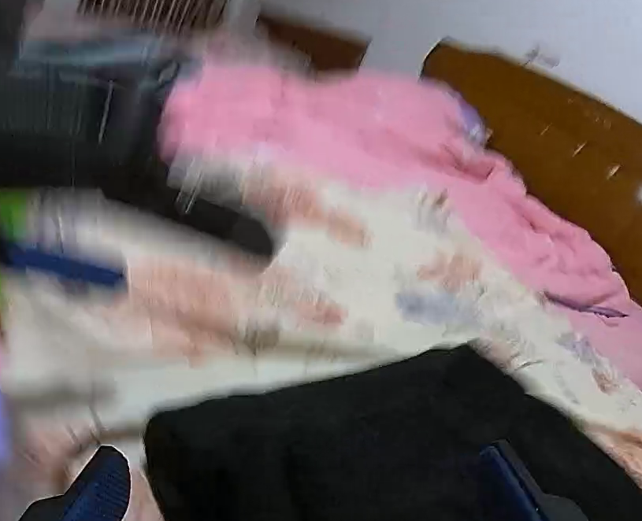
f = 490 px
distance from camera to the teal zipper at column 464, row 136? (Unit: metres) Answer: There isn't a teal zipper in this view.
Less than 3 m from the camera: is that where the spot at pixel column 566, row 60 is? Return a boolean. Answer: true
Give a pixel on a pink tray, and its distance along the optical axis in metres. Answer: I can't spot any pink tray.
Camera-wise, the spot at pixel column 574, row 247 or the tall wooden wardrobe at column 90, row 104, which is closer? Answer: There isn't a tall wooden wardrobe in this view.
